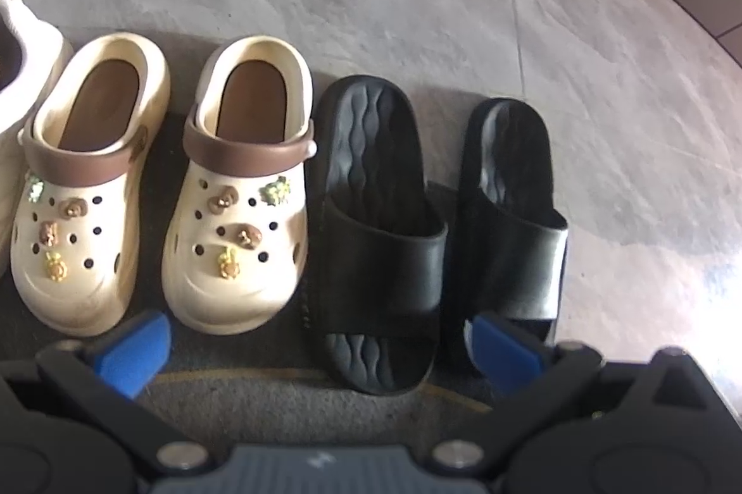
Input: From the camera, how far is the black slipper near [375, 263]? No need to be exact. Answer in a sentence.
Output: The camera sees the black slipper near [375, 263] at a depth of 36 cm.
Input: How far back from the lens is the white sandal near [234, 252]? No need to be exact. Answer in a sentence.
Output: The distance from the camera to the white sandal near [234, 252] is 33 cm.
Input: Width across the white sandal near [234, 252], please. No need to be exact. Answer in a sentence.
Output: In reality, the white sandal near [234, 252] is 9 cm wide.
